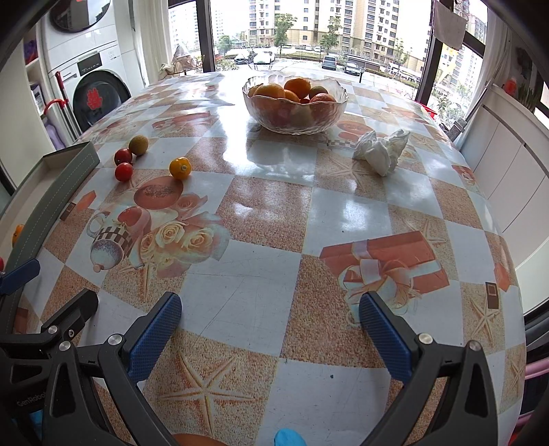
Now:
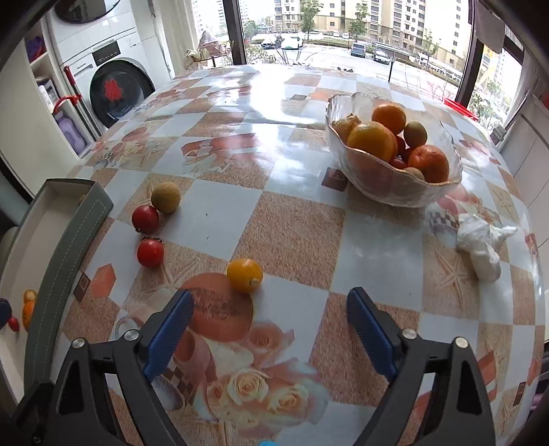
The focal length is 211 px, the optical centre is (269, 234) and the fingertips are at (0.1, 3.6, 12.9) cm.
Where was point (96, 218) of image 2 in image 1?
[86, 166]
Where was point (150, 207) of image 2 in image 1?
[127, 149]
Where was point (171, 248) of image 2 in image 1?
[138, 171]
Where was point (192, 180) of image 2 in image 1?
[157, 139]
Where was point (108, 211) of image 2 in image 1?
[95, 164]
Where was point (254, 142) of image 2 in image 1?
[203, 116]
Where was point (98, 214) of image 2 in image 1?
[89, 164]
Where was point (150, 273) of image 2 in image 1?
[121, 185]
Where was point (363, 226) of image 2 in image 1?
[266, 146]
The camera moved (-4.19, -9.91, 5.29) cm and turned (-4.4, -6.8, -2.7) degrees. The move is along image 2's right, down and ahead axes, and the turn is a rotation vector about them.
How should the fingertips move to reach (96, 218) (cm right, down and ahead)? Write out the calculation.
In image 1: (86, 166)
Lens distortion: too large to triangulate
Depth by eye ≈ 15.5 cm
Right of the camera ≈ -16.9 cm
Down from the camera ≈ -1.6 cm
From the fingertips = (right, down, depth) - fingertips = (-16.9, -1.6, 15.5) - (0.1, 3.6, 12.9) = (-17.0, -5.2, 2.6) cm
Would closing now pinch that exact spot? no
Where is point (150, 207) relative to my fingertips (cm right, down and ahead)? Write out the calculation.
In image 1: (127, 149)
Lens distortion: too large to triangulate
Depth by eye ≈ 14.5 cm
Right of the camera ≈ -9.2 cm
Down from the camera ≈ -2.1 cm
From the fingertips = (right, down, depth) - fingertips = (-9.2, -2.1, 14.5) - (0.1, 3.6, 12.9) = (-9.3, -5.7, 1.6) cm
Would closing now pinch that exact spot? no
